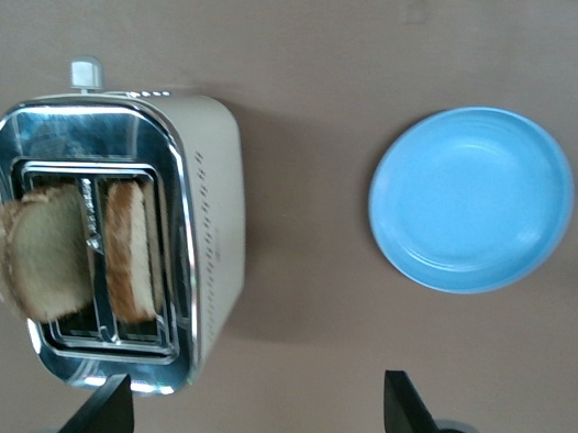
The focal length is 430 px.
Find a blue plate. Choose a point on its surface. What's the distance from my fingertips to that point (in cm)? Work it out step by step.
Where the fingertips would meet: pixel (261, 382), depth ≈ 16.4 cm
Blue plate: pixel (471, 191), depth ≈ 45.1 cm
Ahead = object depth - fingertip depth = 45.1 - 16.4 = 28.7 cm
Right of the fingertips ≈ 20.6 cm
Down from the fingertips ≈ -9.4 cm
Total distance = √(ahead² + right² + down²) = √(28.7² + 20.6² + (-9.4)²) = 36.6 cm
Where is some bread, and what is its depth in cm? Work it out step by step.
Position in the image: (39, 263)
Edge pixels: (31, 191), (46, 321)
Span in pixels = √((46 - 31)² + (321 - 191)²) = 131 px
Physical span ≈ 9.8 cm
Depth = focal length · physical span / span in pixels = 430 · 9.8 / 131 = 32.2 cm
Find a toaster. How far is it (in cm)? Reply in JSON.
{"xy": [173, 144], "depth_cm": 29.9}
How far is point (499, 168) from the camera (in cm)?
44.0
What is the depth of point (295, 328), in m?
0.53
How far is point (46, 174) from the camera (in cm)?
31.2
